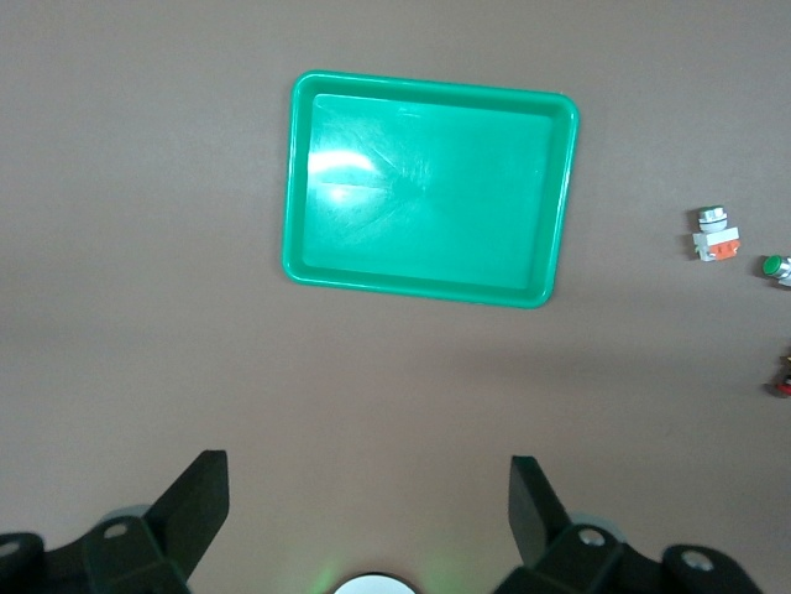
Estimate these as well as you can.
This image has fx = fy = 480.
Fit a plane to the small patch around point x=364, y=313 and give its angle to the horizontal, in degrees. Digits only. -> 0
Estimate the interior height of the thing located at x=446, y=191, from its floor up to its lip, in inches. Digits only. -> 1
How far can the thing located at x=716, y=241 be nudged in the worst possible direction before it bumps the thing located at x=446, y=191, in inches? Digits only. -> 7
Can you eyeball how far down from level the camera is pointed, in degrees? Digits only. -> 80
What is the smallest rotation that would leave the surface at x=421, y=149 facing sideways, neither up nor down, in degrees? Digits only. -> 89
